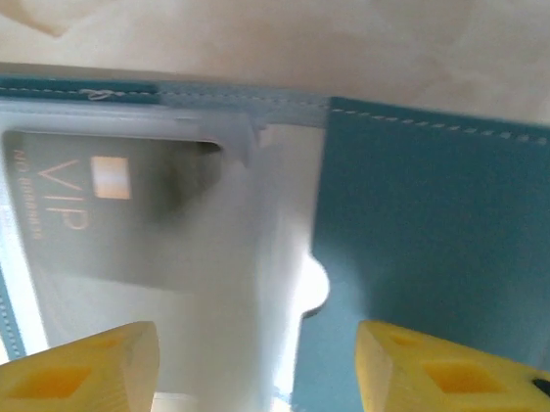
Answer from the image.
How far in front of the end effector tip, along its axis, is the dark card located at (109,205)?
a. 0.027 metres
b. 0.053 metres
a

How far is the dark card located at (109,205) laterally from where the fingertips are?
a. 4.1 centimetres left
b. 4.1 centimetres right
a

